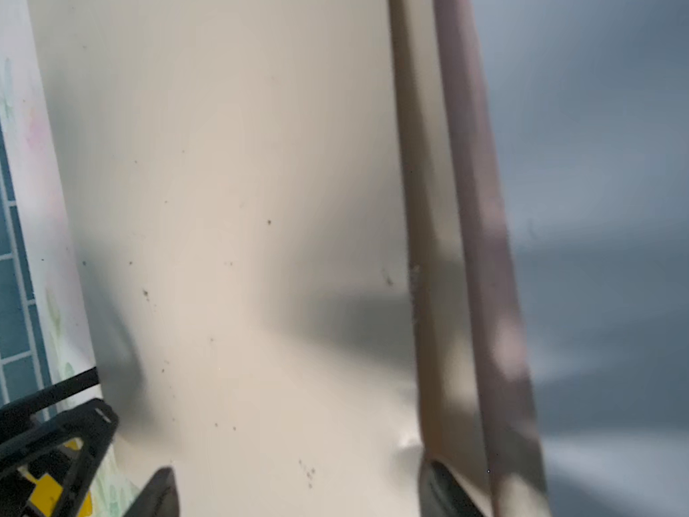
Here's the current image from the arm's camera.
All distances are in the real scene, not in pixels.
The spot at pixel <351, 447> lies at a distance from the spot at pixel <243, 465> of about 0.055 meters.
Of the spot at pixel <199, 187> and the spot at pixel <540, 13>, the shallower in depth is the spot at pixel <540, 13>.
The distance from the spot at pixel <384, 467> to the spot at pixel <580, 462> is 0.046 meters.
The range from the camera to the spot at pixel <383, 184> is 0.097 meters.
